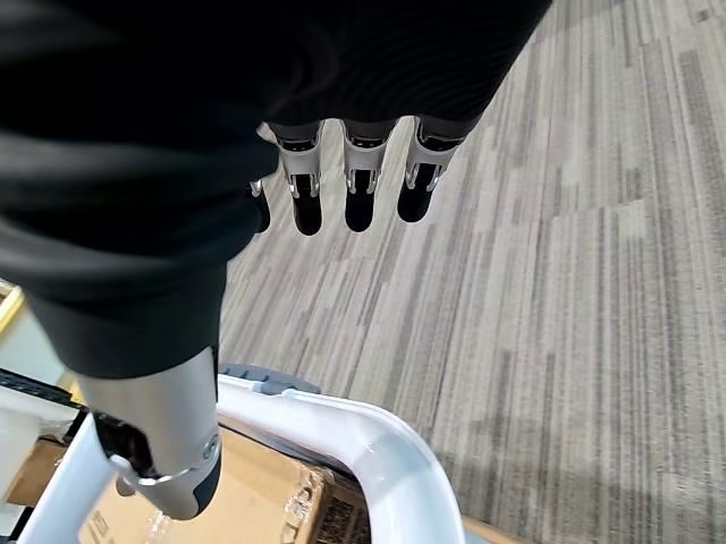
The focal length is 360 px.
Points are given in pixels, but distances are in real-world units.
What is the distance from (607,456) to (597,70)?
30.32 inches

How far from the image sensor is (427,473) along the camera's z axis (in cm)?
12.0

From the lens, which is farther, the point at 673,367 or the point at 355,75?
the point at 673,367

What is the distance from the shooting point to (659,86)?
2.117ft

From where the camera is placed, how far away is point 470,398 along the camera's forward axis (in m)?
0.572

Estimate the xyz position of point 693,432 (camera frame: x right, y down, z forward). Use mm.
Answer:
(388, 160, 396)

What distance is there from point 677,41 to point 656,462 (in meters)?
0.772

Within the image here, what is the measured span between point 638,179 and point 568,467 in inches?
18.38

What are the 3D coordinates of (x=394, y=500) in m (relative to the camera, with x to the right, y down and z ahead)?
(0.015, 0.068, 0.115)

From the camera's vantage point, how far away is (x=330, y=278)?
97.0 centimetres

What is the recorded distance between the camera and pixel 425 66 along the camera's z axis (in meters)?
0.068

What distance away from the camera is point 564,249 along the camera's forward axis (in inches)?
23.71

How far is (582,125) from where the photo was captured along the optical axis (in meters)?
0.713

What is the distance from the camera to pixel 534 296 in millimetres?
592

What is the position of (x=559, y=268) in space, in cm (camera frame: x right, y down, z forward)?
(35.1, -3.5, 59.1)

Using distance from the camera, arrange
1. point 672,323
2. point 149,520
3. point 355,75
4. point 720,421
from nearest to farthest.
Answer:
point 355,75, point 149,520, point 720,421, point 672,323

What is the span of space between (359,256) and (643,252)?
1.891 ft

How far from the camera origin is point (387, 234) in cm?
91.2

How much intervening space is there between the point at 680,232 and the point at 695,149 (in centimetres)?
16.0

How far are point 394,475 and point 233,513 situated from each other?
149mm

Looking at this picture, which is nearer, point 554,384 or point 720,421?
point 720,421

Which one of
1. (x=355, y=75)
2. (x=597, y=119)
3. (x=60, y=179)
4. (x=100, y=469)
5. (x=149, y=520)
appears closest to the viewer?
(x=60, y=179)
